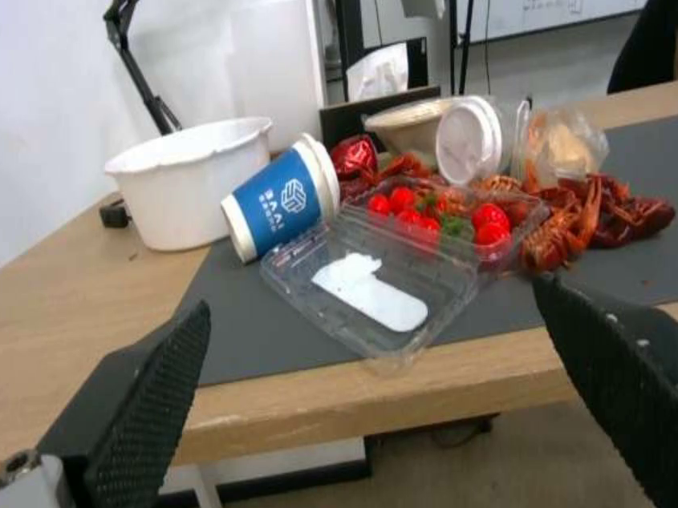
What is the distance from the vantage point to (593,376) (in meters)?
0.093

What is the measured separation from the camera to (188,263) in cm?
45.2

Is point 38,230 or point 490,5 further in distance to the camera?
point 490,5

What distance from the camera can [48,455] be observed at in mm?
67

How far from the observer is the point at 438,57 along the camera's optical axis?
2.615 meters

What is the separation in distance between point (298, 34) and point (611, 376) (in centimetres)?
71.9

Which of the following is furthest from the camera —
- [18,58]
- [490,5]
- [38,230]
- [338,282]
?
[490,5]

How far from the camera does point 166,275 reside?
0.433 metres

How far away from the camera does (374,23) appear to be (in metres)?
2.529

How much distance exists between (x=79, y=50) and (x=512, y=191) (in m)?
0.818

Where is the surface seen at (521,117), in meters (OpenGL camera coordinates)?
(0.211, 0.117, -0.446)

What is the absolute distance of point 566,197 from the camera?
0.354m

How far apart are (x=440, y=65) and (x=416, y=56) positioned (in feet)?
0.746

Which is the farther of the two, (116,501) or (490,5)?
(490,5)

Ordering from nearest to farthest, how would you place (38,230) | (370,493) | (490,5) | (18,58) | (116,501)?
(116,501) < (18,58) < (38,230) < (370,493) < (490,5)

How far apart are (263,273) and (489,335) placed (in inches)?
8.11

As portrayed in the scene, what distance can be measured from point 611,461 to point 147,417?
1275 millimetres

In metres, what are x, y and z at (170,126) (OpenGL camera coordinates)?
(-0.295, 0.168, -0.685)

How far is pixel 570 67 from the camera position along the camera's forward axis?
2.765 metres

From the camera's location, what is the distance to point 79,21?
29.39 inches

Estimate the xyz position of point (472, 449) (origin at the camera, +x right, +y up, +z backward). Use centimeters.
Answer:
(38.8, -42.7, -111.0)

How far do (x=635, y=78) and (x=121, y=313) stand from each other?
6.822 ft

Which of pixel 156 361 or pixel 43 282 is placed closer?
pixel 156 361
